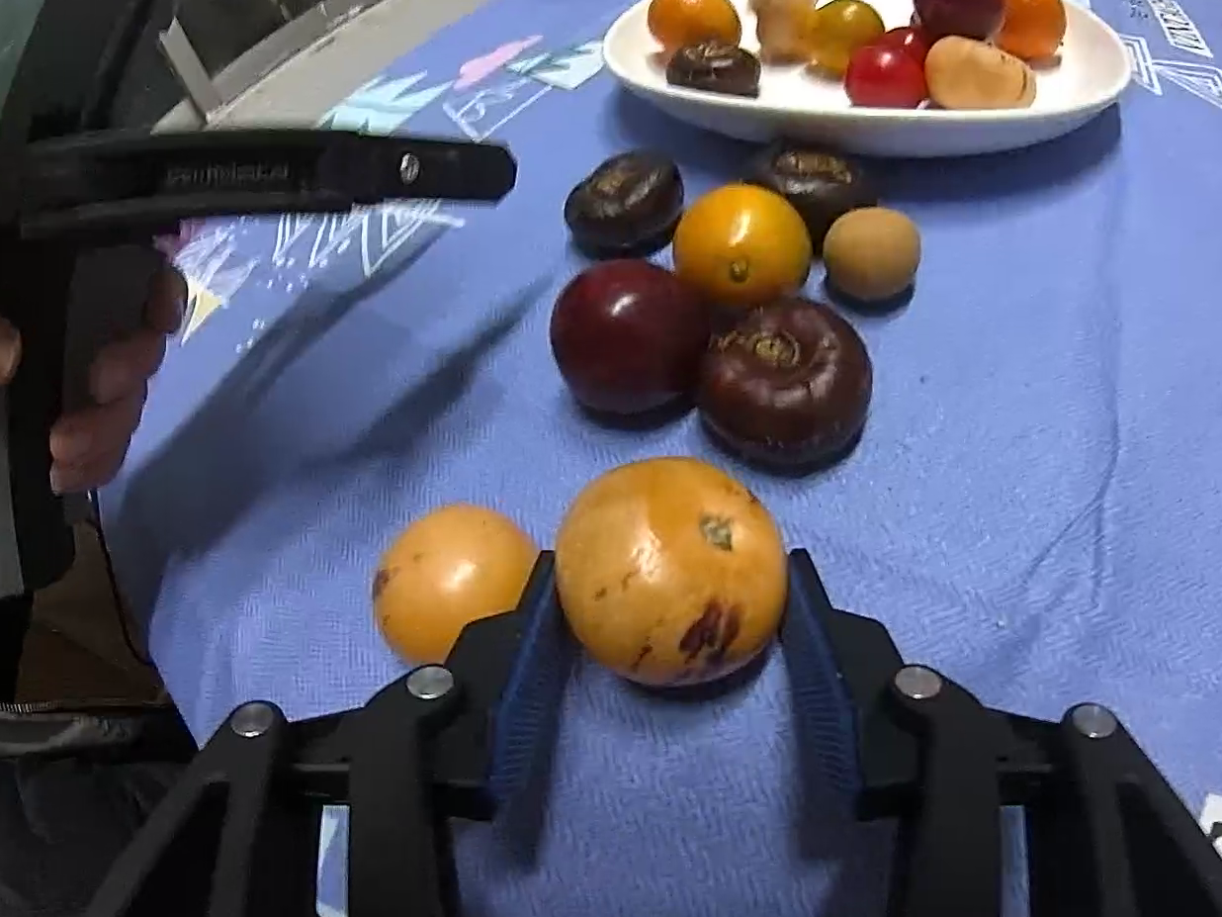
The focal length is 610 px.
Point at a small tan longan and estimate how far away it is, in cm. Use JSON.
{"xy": [871, 254], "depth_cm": 15.4}
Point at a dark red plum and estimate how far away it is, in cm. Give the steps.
Pixel: (629, 336)
Endpoints: (550, 320), (700, 363)
Size in the image = sqrt((700 - 550)**2 + (363 - 320)**2) = 156 px
Physical size ~ 3.9 cm
Distance = focal length * physical size / size in the image = 610 * 3.9 / 156 = 15.2 cm
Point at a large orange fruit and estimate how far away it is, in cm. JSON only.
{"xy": [671, 571], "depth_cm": 9.6}
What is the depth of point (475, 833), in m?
0.102
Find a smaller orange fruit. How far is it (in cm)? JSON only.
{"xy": [454, 579], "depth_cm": 11.3}
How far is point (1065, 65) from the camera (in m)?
0.217
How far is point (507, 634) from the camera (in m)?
0.091
